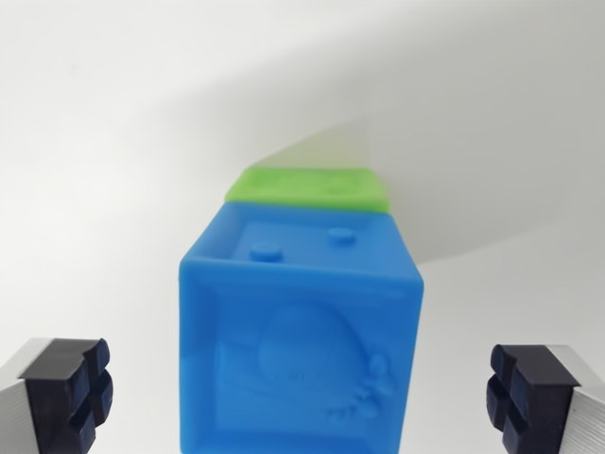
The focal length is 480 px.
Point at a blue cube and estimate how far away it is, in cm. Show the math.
Pixel: (301, 298)
Edges: (181, 328), (416, 328)
Size in the image = 416 - 181 = 235 px
Real size ~ 5.3 cm
Distance from the camera = focal length * real size / size in the image = 480 * 5.3 / 235 = 10.8 cm
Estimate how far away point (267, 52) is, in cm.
19.0
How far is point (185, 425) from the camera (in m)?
0.12
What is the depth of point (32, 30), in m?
0.19
